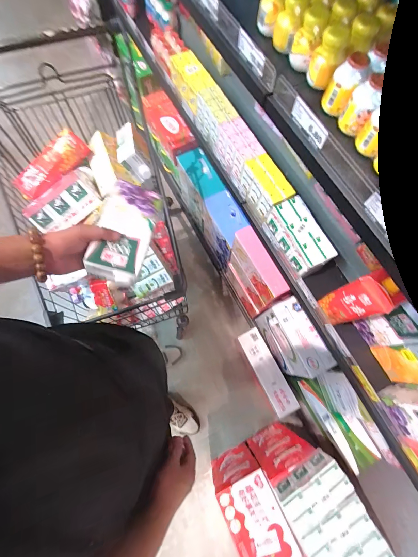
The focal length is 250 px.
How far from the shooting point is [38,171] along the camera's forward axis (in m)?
0.722

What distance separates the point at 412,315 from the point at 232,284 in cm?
79.1

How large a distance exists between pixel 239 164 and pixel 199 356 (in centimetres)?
92.0

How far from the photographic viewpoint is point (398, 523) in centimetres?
71.3

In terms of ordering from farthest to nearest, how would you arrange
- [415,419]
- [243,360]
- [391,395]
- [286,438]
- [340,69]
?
[243,360], [286,438], [391,395], [415,419], [340,69]

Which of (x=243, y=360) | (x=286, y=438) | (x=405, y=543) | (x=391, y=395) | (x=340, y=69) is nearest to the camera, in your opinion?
(x=340, y=69)

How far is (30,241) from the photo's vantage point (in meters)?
0.384

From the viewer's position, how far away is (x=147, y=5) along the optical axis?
0.951 meters

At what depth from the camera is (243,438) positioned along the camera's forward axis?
119.5cm

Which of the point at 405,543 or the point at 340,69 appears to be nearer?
the point at 340,69

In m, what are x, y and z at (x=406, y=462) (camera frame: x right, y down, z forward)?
(0.481, 0.448, 0.619)

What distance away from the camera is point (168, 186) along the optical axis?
4.843 feet

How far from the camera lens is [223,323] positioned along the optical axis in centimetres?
136.8

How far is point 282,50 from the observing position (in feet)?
1.619

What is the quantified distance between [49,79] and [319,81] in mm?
712

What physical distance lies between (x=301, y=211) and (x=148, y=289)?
482 millimetres

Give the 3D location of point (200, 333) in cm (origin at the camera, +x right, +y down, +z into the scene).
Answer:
(-4.8, 30.5, 140.3)

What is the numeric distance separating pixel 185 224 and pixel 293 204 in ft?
3.025

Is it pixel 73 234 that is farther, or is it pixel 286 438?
pixel 286 438

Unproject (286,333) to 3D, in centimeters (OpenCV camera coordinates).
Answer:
(27.3, 19.5, 90.0)

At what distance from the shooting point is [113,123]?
32.13 inches

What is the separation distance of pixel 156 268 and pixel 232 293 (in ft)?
1.970

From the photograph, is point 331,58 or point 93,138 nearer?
point 331,58
